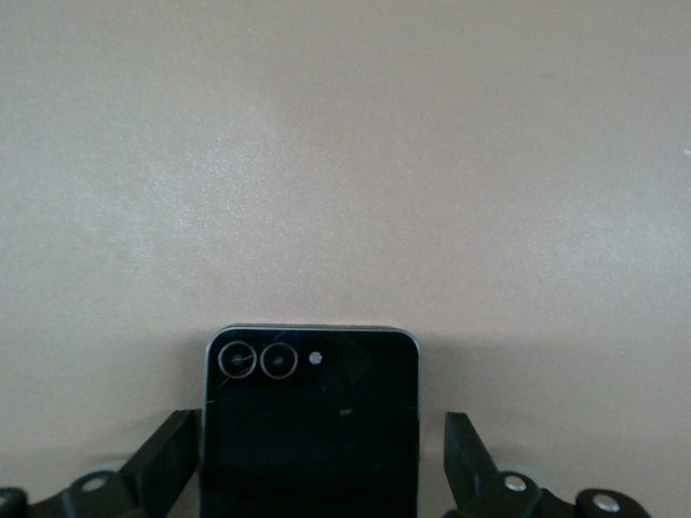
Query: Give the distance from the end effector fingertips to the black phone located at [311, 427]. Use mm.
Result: 25
